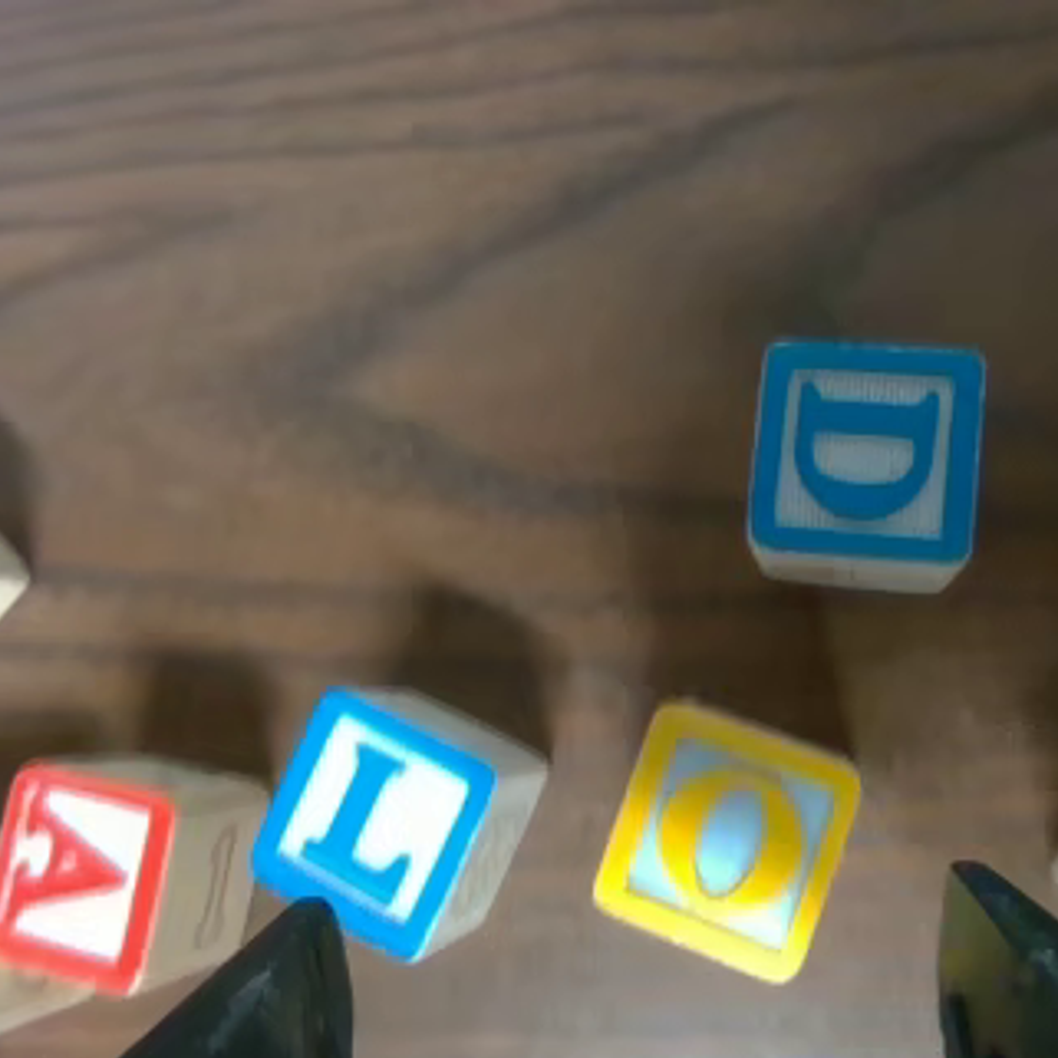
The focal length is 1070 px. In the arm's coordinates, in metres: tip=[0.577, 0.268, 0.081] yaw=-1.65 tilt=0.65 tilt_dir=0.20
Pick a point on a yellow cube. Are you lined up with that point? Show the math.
Yellow cube: at (723, 858)
Where the gripper would land if it went straight down: (689, 918)
Gap right in the picture: about 0.004 m
Gap up in the picture: about 0.008 m
Picture right, in the arm's axes = (cos(yaw), sin(yaw)) = (cos(-1.65), sin(-1.65)) = (-0.079, -0.997)
Picture up, in the arm's axes = (-sin(yaw), cos(yaw)) = (0.997, -0.079)
Move = gap right * picture right + gap up * picture up = 0.004 * (-0.079, -0.997) + 0.008 * (0.997, -0.079) = (0.008, -0.005) m
Target = tip + move = (0.577, 0.268) + (0.008, -0.005) = (0.585, 0.263) m
Distance to move = sqrt(0.008^2 + (-0.005)^2) = 0.009 m
Lined up (within 0.02 m)? 0.009 < 0.02, so yes
